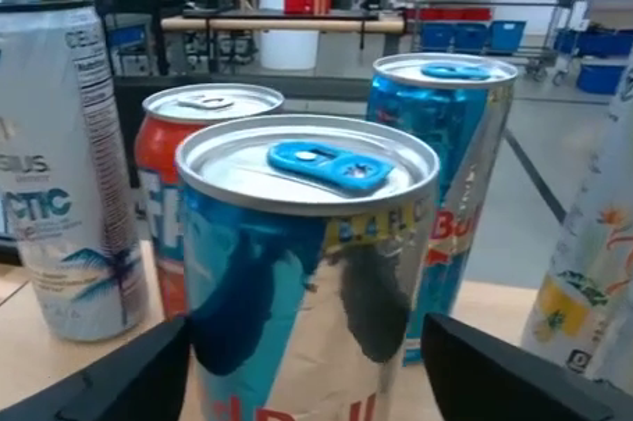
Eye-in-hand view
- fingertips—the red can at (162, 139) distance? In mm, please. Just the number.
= 97
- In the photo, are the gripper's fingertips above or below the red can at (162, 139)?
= Below.
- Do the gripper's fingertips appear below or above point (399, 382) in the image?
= Above.
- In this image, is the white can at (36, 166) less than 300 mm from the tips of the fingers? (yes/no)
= Yes.
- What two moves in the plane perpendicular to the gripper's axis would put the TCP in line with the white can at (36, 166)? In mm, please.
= 105 to the left / 24 up
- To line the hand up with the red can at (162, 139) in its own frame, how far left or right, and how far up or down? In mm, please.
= 50 to the left / 36 up
